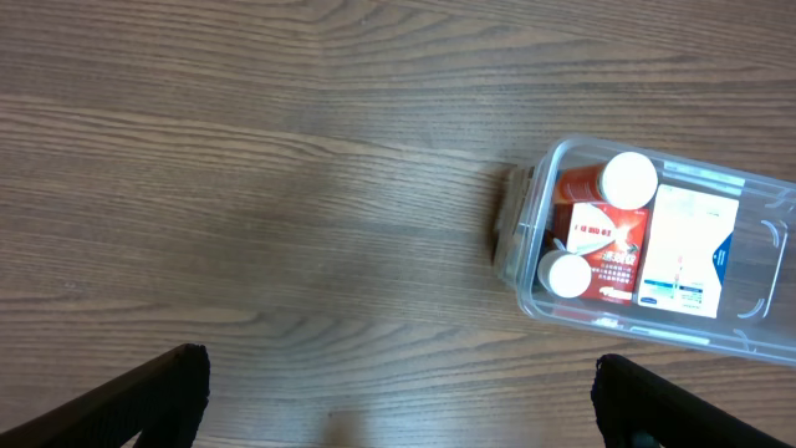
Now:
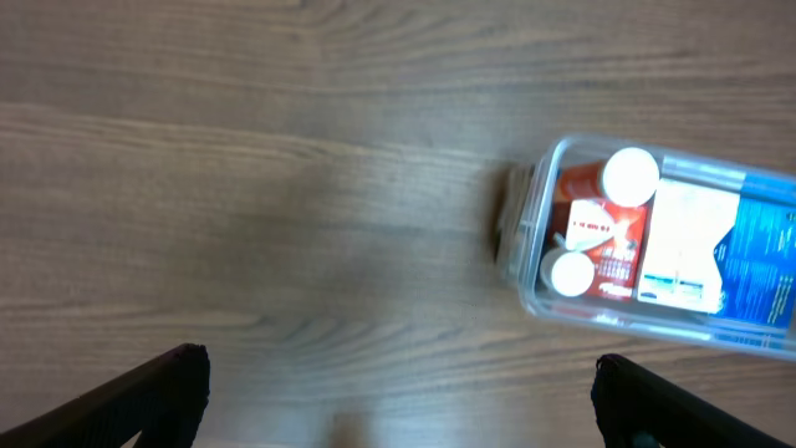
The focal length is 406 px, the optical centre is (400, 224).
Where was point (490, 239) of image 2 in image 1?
[488, 240]
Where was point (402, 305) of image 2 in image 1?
[399, 304]
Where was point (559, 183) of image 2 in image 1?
[558, 185]
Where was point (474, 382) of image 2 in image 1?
[470, 383]
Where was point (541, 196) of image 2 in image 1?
[540, 197]
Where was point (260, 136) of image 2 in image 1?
[259, 132]
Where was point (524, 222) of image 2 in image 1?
[522, 223]
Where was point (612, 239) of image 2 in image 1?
[613, 243]
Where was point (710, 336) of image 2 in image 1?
[708, 340]
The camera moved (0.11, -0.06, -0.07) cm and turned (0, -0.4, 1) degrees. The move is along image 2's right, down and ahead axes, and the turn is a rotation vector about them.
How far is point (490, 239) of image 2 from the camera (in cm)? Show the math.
Same point in image 1: (488, 240)
Lens distortion: small
Without the rotation = (488, 240) rotated by (0, 0.4, -1) degrees = (491, 238)
Disparity in x = 491 - 490 = 1 px, too small to triangulate
Depth by eye ~ 37.9 cm
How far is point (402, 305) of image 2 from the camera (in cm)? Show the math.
Same point in image 1: (399, 304)
Lens distortion: small
Without the rotation = (399, 304) rotated by (0, 0.4, -1) degrees = (403, 304)
Disparity in x = 403 - 402 = 1 px, too small to triangulate
Depth by eye ~ 37.5 cm
